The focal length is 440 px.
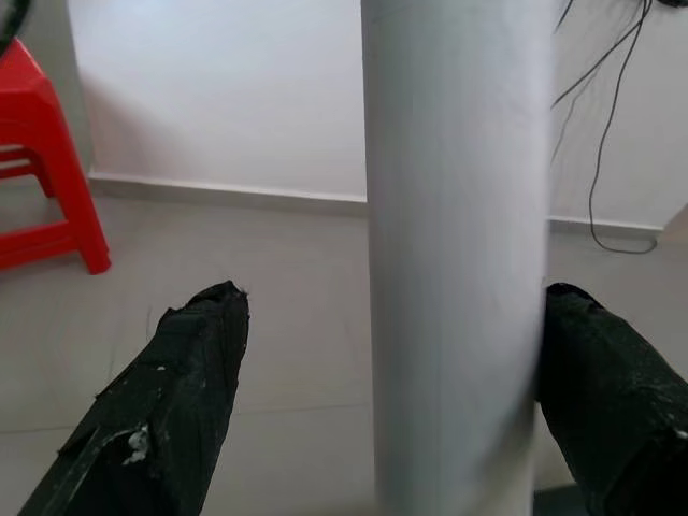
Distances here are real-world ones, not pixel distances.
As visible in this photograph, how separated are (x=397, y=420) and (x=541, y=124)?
0.198 feet

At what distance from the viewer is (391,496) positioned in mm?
87

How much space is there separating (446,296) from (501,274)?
0.010 m

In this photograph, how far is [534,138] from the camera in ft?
0.244

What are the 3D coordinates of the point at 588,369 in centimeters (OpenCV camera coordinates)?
(4.0, 1.9, 7.1)

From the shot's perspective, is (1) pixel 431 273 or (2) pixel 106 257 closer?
(1) pixel 431 273

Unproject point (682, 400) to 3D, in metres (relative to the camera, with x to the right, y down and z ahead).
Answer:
(0.047, 0.021, 0.061)

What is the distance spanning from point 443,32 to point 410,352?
54mm

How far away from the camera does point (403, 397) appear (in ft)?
0.266

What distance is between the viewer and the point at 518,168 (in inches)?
2.88

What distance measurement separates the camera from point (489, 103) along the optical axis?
0.069 meters

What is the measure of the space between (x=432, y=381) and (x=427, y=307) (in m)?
0.014

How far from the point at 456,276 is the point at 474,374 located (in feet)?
0.060

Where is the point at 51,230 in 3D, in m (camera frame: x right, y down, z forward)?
(-0.566, -0.043, 0.829)

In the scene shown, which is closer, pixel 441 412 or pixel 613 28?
pixel 441 412

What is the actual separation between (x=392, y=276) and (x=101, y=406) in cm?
5.0

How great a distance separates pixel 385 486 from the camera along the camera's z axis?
0.286ft

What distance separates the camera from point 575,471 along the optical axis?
0.240ft

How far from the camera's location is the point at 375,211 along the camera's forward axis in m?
0.081

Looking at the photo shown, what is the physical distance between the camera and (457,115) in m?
0.070

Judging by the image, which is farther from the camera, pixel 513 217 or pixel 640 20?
pixel 640 20
